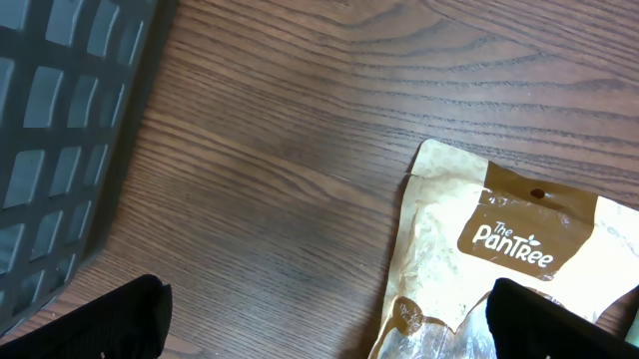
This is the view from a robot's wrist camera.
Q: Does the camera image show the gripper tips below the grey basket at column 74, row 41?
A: yes
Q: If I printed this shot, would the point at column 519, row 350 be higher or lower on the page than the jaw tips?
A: lower
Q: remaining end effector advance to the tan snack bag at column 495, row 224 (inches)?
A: 4 inches
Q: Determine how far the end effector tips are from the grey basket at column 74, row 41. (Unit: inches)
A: 6 inches
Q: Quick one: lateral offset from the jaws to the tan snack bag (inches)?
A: right by 4 inches
